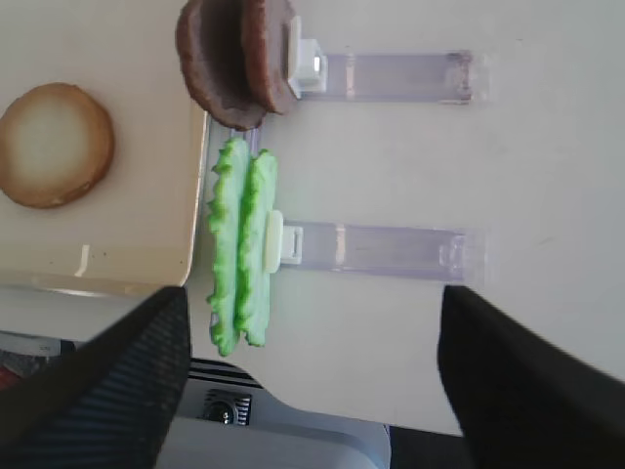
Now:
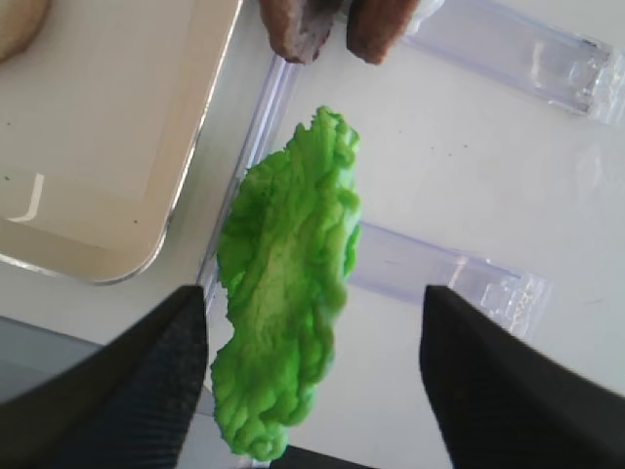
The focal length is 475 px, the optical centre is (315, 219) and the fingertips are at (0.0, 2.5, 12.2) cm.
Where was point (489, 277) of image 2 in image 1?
[440, 240]
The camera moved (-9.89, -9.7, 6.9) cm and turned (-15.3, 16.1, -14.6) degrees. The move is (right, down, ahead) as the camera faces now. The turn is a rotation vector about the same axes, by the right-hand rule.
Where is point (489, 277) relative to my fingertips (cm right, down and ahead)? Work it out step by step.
In image 1: (440, 240)
Lens distortion: small
Without the rotation = (440, 240) rotated by (15.3, -16.1, 14.6) degrees = (312, 127)
Disparity in x = 312 - 489 = -177 px
Pixels from centre = 312 - 315 = -3 px
Depth = (focal length * move right - pixels from centre * move ahead) / disparity = (475 * (-9.89) - (-3) * 6.9) / (-177) = (-4697.75 - (-20.7)) / (-177) = -4677.05 / (-177) = 26.4 cm
Right of the camera = (x - centre x) * depth / focal length = (489 - 315) * 26.4 / 475 = 9.7 cm
Down from the camera = (y - centre y) * depth / focal length = (277 - 219) * 26.4 / 475 = 3.2 cm
Offset = (right, down, depth) - fingertips = (9.7, 3.2, 26.4) - (0.0, 2.5, 12.2) = (9.7, 0.7, 14.2) cm
Would closing now pinch that exact spot? no
